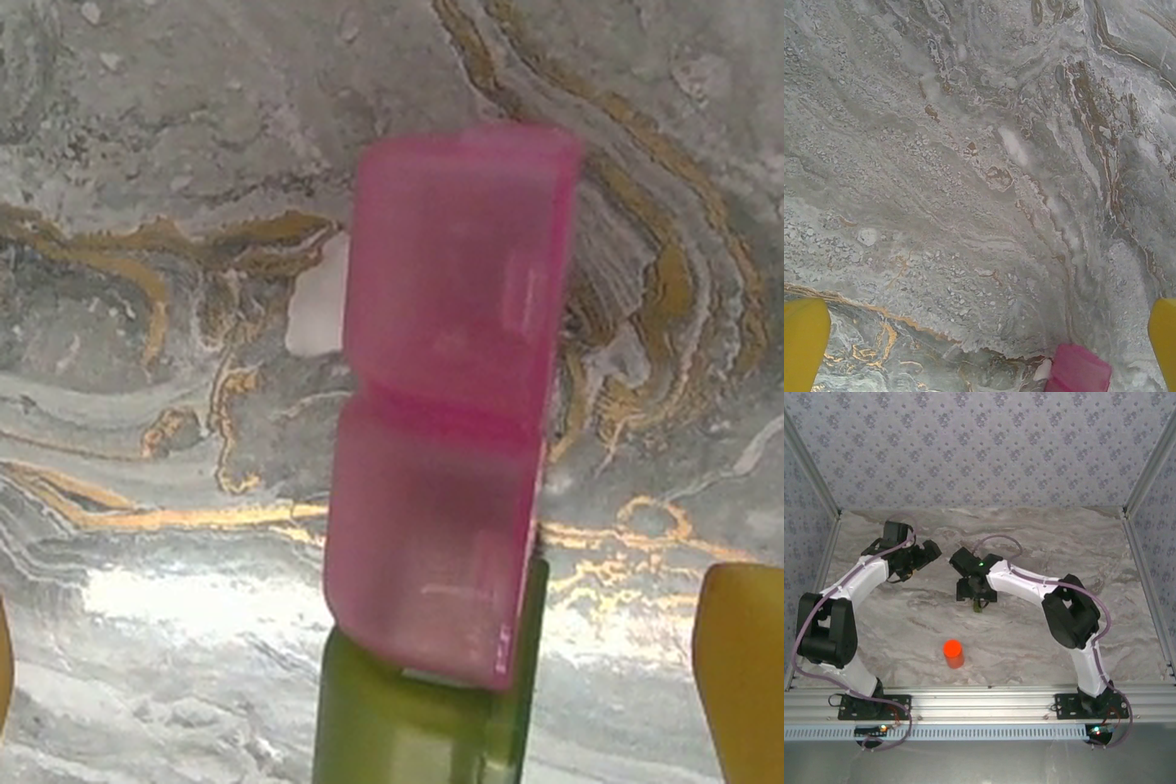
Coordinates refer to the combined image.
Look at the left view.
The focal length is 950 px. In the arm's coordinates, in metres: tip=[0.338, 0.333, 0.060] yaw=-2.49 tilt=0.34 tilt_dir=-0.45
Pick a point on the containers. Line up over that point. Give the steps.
Containers: at (435, 505)
Spot straight below the gripper: (370, 560)
Gap right in the picture ≈ 0.006 m
Gap up in the picture ≈ 0.007 m
Picture right, in the arm's axes = (cos(yaw), sin(yaw)) = (cos(-2.49), sin(-2.49)) = (-0.795, -0.606)
Picture up, in the arm's axes = (-sin(yaw), cos(yaw)) = (0.606, -0.795)
Move = gap right · picture right + gap up · picture up = 0.006 · (-0.795, -0.606) + 0.007 · (0.606, -0.795) = (-0.001, -0.009) m
Goal = tip + move = (0.338, 0.333) + (-0.001, -0.009) = (0.337, 0.324) m
Length of the move = √((-0.001)² + (-0.009)²) = 0.009 m
Lined up to begin with (within 0.02 m)? 0.009 < 0.02, so yes
